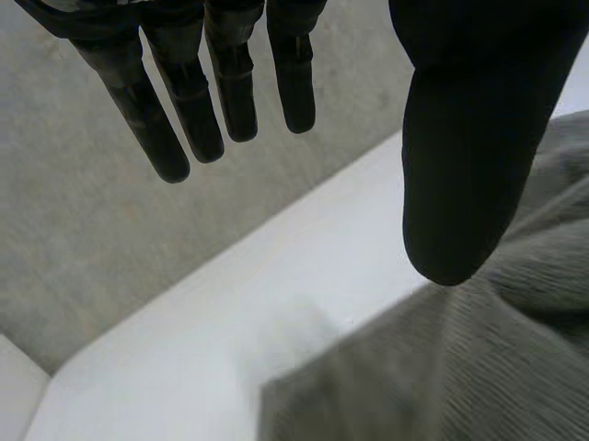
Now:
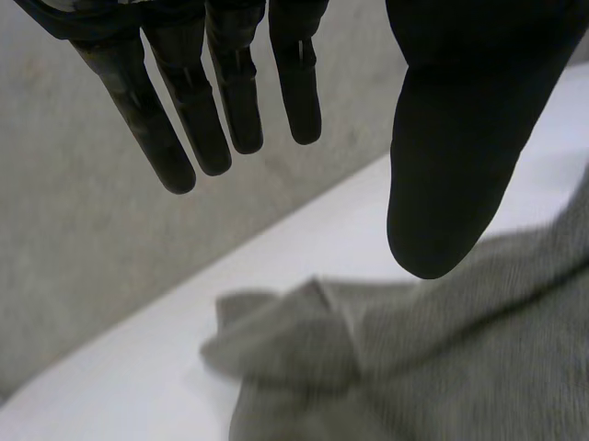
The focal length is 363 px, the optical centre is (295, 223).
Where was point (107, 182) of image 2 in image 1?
[132, 158]
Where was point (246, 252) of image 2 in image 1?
[277, 225]
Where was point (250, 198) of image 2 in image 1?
[279, 169]
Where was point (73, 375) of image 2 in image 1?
[114, 352]
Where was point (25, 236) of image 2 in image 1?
[56, 216]
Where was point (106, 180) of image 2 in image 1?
[131, 156]
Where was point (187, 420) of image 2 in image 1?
[235, 404]
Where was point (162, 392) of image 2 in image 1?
[206, 373]
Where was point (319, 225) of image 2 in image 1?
[354, 195]
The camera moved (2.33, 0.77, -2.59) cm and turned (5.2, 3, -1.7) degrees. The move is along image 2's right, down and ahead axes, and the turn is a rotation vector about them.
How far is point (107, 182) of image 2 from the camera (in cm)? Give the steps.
Match in image 1: (132, 158)
Lens distortion: small
With the camera's turn undone = (132, 158) rotated by (-5.2, -3, 1.7) degrees = (112, 185)
Disparity in x = 112 - 107 = 5 px, too small to triangulate
Depth ≈ 60.0 cm
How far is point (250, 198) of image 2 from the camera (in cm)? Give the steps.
Match in image 1: (279, 169)
Lens distortion: small
With the camera's turn undone = (279, 169) rotated by (-5.2, -3, 1.7) degrees = (261, 201)
Disparity in x = 261 - 250 = 11 px
Pixels from centre = 261 - 295 = -34 px
Depth = (focal length * move right - pixels from centre * move ahead) / disparity = (363 * 2.33 - (-34) * (-2.59)) / 11 = (845.79 - 88.06) / 11 = 757.73 / 11 = 68.9 cm
